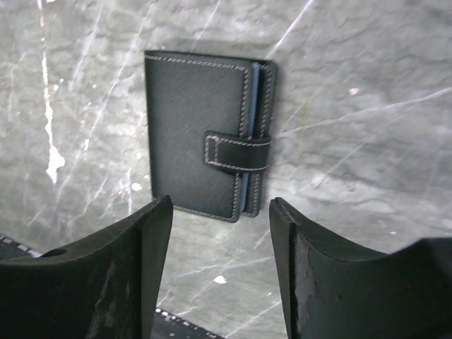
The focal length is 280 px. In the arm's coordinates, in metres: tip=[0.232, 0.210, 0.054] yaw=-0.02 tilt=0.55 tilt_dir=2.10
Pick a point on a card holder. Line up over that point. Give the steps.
Card holder: pixel (210, 102)
Where the gripper would land: (239, 177)
Gap right in the picture ≈ -0.018 m
Gap up in the picture ≈ 0.046 m
Picture right, in the arm's axes = (cos(yaw), sin(yaw)) = (cos(-0.02), sin(-0.02)) = (1.000, -0.020)
Picture up, in the arm's axes = (-sin(yaw), cos(yaw)) = (0.020, 1.000)
Move = gap right × picture right + gap up × picture up = -0.018 × (1.000, -0.020) + 0.046 × (0.020, 1.000) = (-0.017, 0.046) m
New position = tip + move = (0.232, 0.210) + (-0.017, 0.046) = (0.215, 0.256) m
Length of the move = √((-0.017)² + 0.046²) = 0.049 m
Lined up to begin with (within 0.02 m)? 0.049 ≥ 0.02, so no
